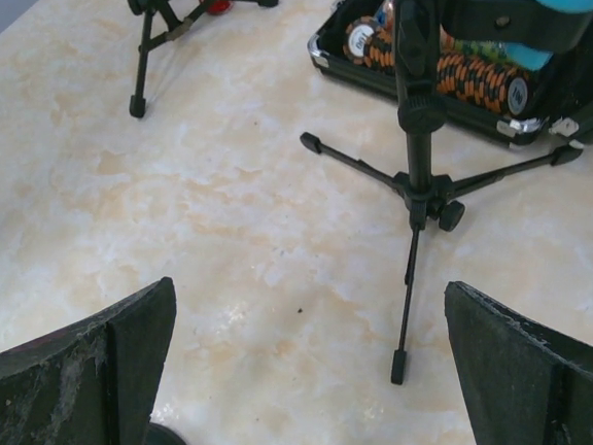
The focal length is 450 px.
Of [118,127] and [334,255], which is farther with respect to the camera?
[118,127]

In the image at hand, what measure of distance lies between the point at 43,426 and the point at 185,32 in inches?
19.40

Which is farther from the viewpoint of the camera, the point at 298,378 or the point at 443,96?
the point at 443,96

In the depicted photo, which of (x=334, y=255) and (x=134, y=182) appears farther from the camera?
(x=134, y=182)

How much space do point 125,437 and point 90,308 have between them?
0.969 feet

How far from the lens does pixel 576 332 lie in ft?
0.882

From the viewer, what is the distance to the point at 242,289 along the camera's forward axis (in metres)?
0.346

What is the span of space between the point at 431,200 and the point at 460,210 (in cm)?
2.0

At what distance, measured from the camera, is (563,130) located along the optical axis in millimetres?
279

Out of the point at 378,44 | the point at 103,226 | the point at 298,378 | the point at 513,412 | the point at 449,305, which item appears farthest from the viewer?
the point at 103,226

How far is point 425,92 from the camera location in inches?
7.57

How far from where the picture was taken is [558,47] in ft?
0.543

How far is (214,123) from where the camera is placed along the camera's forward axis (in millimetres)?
433

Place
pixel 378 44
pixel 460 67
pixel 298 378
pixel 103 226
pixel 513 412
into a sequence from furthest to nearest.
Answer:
1. pixel 103 226
2. pixel 378 44
3. pixel 460 67
4. pixel 298 378
5. pixel 513 412

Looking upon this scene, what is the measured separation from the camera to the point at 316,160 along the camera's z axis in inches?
15.05

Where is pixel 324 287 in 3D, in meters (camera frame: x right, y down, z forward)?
(0.021, 0.048, 0.328)

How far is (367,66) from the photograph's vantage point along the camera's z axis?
39.9 centimetres

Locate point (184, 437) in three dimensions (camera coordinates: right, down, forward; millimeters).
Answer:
(-76, 148, 307)

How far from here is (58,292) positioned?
39.2 cm

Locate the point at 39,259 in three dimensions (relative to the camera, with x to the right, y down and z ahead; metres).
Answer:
(-0.233, 0.033, 0.415)

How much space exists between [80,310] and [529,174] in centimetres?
37.4

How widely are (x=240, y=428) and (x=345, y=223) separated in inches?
6.49

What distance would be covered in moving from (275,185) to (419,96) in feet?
0.669
